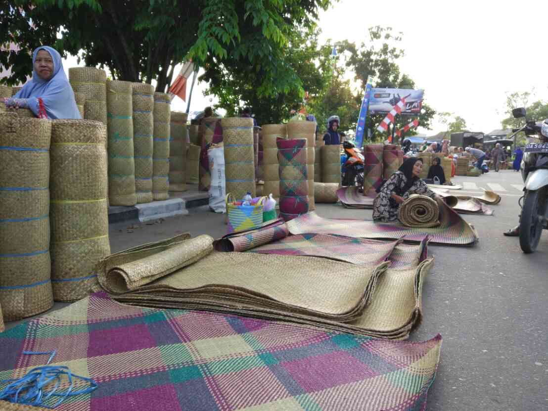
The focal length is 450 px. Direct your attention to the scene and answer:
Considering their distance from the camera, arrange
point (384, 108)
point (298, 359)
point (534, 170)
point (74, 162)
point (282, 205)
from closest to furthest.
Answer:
point (298, 359), point (74, 162), point (534, 170), point (282, 205), point (384, 108)

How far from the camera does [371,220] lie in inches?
266

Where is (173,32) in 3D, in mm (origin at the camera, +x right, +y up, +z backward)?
(-1987, 3407, -8883)

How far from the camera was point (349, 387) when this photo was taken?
1.79 m

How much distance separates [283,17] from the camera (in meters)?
9.54

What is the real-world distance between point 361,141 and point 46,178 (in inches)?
915

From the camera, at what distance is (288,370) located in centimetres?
194

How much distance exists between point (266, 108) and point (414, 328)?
12664 millimetres

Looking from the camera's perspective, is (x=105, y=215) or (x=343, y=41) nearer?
(x=105, y=215)

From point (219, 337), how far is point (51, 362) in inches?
29.7

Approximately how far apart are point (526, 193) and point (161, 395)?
4.13 m

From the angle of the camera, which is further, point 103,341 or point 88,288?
point 88,288

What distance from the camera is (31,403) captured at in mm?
1636

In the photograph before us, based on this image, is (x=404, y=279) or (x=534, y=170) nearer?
(x=404, y=279)

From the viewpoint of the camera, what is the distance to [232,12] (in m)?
7.57

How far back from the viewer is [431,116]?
4381 centimetres

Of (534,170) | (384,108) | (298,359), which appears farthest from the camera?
(384,108)

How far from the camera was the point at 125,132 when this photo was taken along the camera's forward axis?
5.66 m

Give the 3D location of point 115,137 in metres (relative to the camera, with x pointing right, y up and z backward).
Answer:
(-1.97, 0.85, -5.61)

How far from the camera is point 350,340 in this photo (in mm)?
2199

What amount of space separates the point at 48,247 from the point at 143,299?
0.70 m

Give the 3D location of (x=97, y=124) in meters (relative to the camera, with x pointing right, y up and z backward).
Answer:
(-1.17, 0.53, -2.97)

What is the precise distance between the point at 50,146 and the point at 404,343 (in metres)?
2.41
